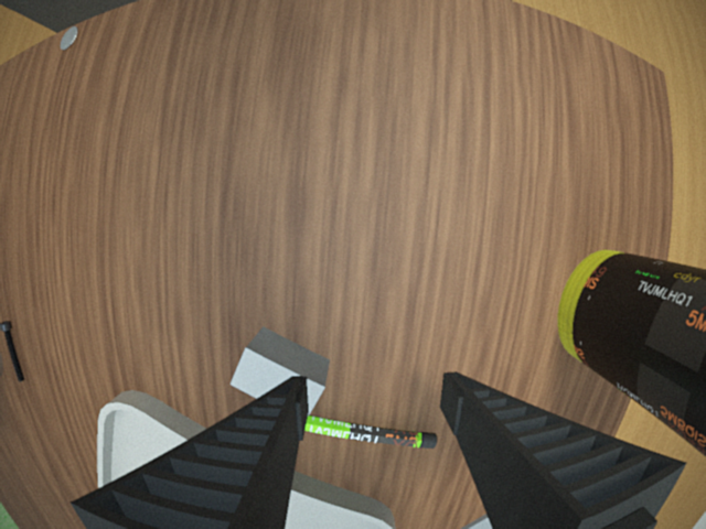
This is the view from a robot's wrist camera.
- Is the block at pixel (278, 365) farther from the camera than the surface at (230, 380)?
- no
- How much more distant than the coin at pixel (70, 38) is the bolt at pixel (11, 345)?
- 3.1 cm
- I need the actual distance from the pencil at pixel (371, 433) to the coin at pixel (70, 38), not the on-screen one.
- 33.1 cm
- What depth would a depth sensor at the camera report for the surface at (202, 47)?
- 13.4 cm
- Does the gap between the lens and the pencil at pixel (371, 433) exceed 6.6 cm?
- yes
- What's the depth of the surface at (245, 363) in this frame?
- 13.0 cm
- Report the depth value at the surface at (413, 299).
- 15.3 cm
